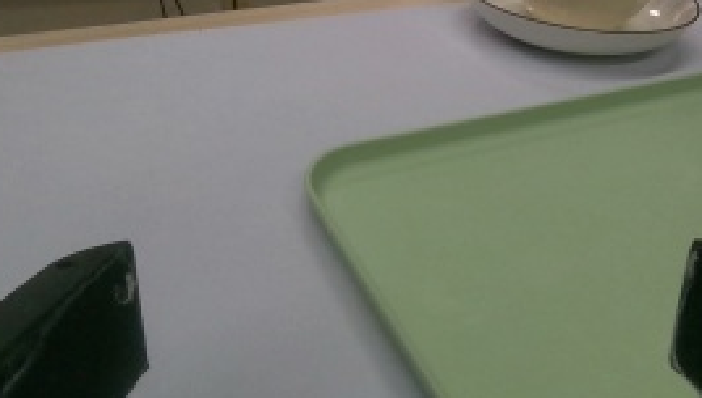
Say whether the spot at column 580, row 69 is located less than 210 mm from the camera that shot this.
no
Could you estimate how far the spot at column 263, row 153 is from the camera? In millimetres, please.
309 mm
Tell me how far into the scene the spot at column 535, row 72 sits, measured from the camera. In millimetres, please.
407 mm
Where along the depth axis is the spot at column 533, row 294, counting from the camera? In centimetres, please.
22.7 cm
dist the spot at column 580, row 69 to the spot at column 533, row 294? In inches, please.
9.6 in
